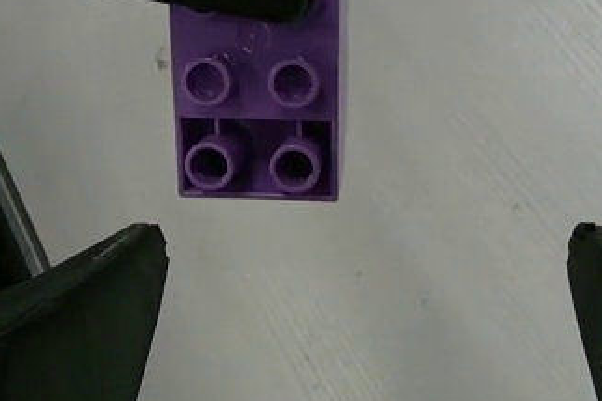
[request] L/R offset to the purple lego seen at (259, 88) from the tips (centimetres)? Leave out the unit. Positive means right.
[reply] -1.9
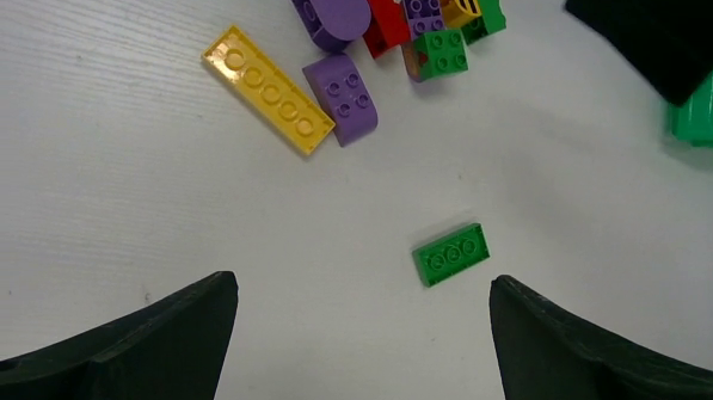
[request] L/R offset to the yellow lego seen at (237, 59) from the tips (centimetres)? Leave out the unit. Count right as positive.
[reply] -8.9
